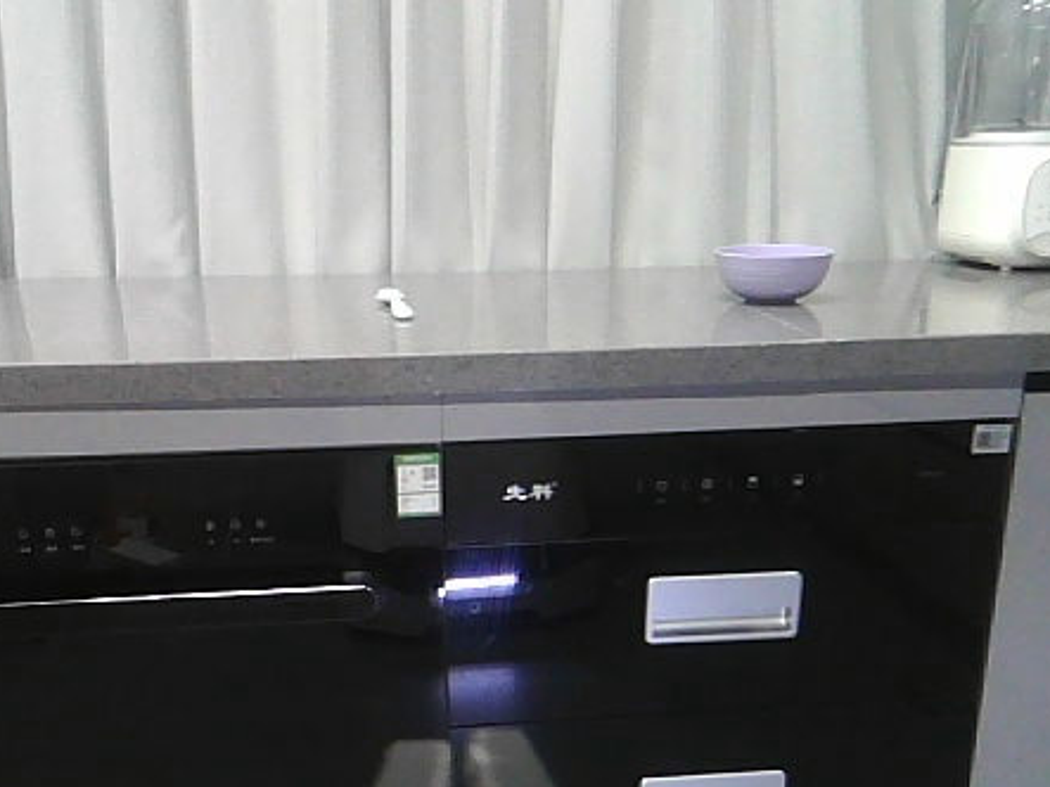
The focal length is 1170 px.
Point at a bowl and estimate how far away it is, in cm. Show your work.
Location: (769, 273)
Edges: (719, 273), (826, 273)
Size in pixels = 826 - 719 = 107 px
Physical size ≈ 11.6 cm
Depth = focal length * physical size / size in pixels = 1170 * 11.6 / 107 = 126.8 cm
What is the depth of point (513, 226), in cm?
169.1
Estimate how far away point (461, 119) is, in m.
1.659
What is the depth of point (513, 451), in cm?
114.6
